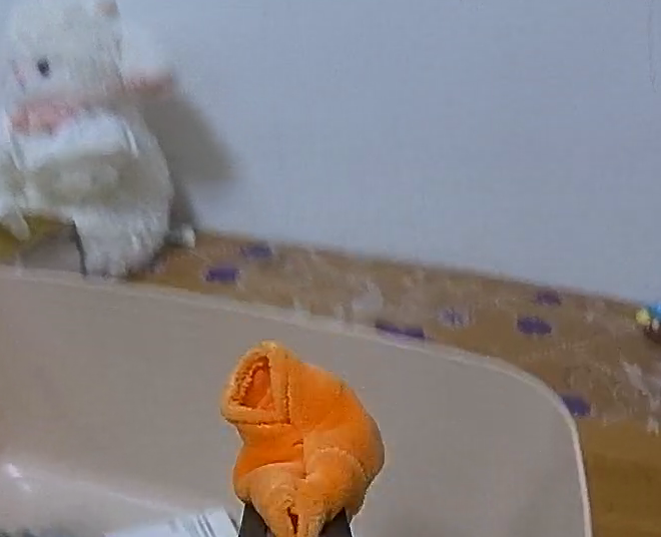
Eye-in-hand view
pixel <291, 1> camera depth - 57.9 centimetres
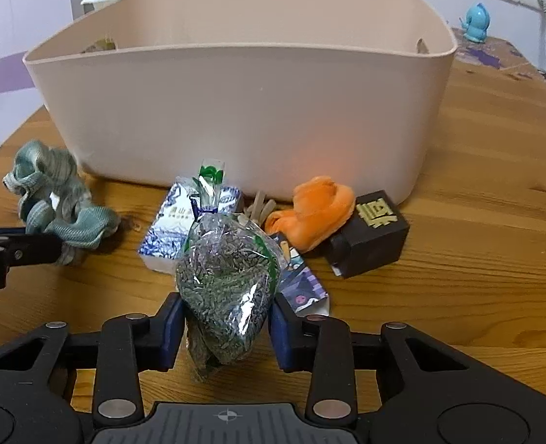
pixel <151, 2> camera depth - 32.2 centimetres
